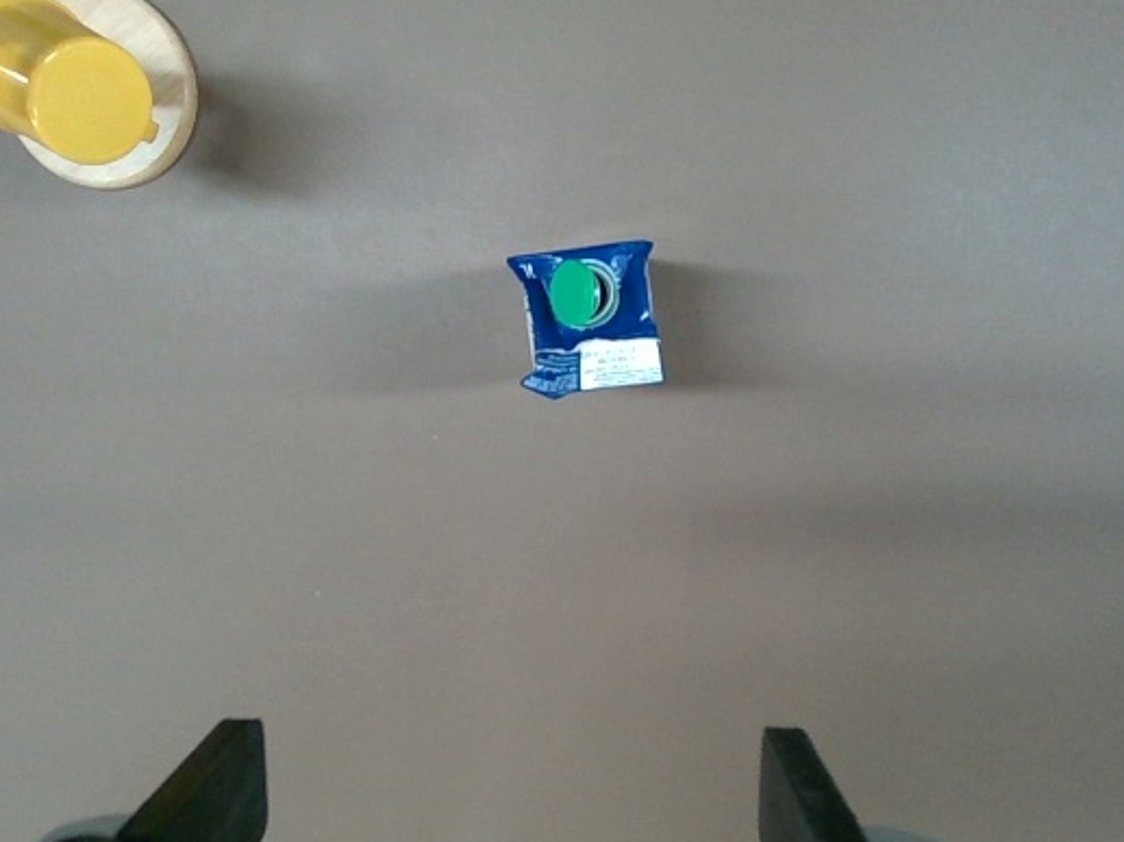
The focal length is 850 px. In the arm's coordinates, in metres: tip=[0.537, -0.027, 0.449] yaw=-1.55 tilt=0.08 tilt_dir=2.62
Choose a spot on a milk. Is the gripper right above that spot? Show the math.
Milk: pixel (592, 320)
Where the gripper would land: (580, 442)
Error right in the picture ≈ 0.013 m
Error up in the picture ≈ 0.087 m
Picture right, in the arm's axes = (cos(yaw), sin(yaw)) = (cos(-1.55), sin(-1.55)) = (0.021, -1.000)
Picture up, in the arm's axes = (-sin(yaw), cos(yaw)) = (1.000, 0.021)
Move = error right · picture right + error up · picture up = 0.013 · (0.021, -1.000) + 0.087 · (1.000, 0.021) = (0.087, -0.011) m
Goal = tip + move = (0.537, -0.027) + (0.087, -0.011) = (0.624, -0.038) m
Length of the move = √(0.087² + (-0.011)²) = 0.088 m
Lined up (within 0.02 m)? 0.088 ≥ 0.02, so no
